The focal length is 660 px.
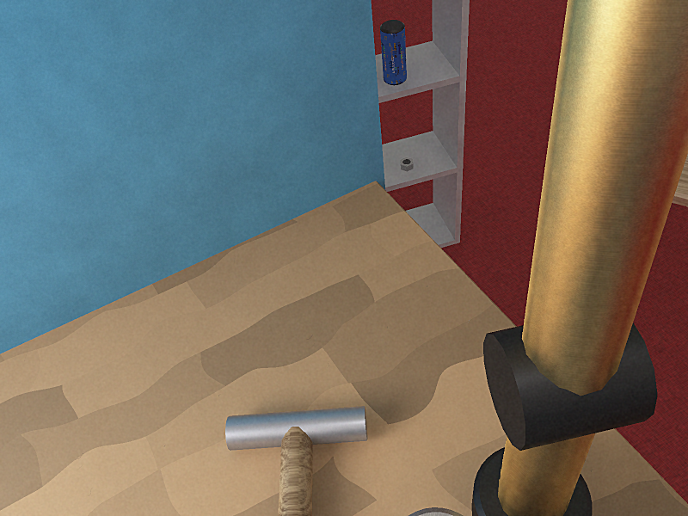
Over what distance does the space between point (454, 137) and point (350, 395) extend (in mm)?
1187

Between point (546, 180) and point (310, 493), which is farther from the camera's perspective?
point (310, 493)

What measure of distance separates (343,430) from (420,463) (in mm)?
65

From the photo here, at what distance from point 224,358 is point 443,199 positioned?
136.7 cm

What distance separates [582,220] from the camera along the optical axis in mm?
237

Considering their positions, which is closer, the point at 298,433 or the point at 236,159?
the point at 298,433

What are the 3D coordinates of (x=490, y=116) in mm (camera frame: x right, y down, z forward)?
(505, -487, 2272)

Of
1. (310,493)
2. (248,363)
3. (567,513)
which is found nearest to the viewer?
(567,513)

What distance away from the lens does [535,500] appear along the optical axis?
403 mm

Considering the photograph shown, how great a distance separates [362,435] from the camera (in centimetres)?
51.3

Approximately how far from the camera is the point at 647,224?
234mm

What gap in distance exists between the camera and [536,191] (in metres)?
2.003

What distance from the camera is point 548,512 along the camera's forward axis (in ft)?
1.364

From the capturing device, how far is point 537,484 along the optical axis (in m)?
0.387

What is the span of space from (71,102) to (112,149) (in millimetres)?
53

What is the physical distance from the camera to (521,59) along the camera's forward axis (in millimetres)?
2483

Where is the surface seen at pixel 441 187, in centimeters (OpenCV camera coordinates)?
(27.5, -20.0, 186.2)

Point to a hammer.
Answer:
[296, 445]
